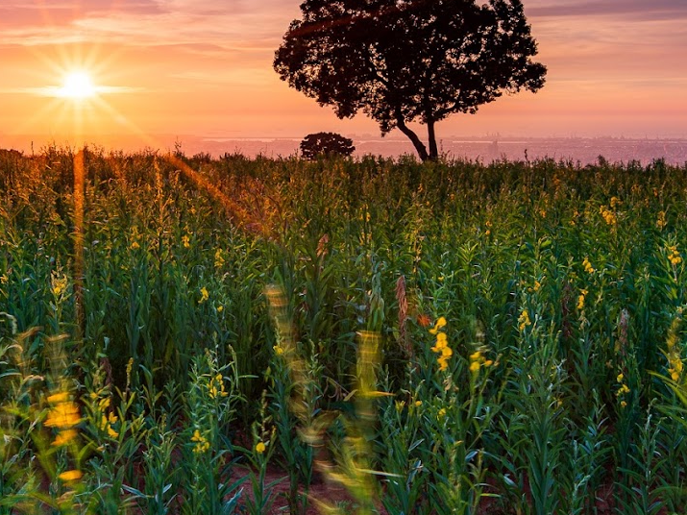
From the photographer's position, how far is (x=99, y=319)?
17.5ft

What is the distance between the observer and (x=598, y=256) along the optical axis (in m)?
7.00

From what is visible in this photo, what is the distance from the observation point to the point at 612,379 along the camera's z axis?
5.55 metres

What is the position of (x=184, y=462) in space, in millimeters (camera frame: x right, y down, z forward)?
(-693, 887, 3498)

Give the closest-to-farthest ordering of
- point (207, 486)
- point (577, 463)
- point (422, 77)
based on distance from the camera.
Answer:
point (207, 486)
point (577, 463)
point (422, 77)

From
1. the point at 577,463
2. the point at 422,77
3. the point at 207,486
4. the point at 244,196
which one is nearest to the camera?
the point at 207,486

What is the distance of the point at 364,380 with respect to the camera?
284cm

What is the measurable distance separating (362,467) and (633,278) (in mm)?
4247

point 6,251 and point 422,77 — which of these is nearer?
point 6,251

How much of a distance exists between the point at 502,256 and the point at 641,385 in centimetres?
188

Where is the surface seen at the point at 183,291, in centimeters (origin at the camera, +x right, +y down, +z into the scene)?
(-110, 23, 544)

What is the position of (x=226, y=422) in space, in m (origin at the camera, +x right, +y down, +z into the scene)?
(-0.57, 0.79, 3.90)

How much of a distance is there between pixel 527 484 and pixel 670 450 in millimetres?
987

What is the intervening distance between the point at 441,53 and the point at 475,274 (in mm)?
38558

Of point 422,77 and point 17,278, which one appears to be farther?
point 422,77

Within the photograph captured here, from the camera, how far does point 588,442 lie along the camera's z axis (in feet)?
13.2

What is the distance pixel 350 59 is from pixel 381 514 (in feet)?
132

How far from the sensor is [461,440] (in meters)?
3.02

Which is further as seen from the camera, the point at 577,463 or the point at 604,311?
the point at 604,311

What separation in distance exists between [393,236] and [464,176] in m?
8.43

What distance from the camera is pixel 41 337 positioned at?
202 inches

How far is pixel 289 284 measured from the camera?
19.6 ft

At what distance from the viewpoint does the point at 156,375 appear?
18.5 ft
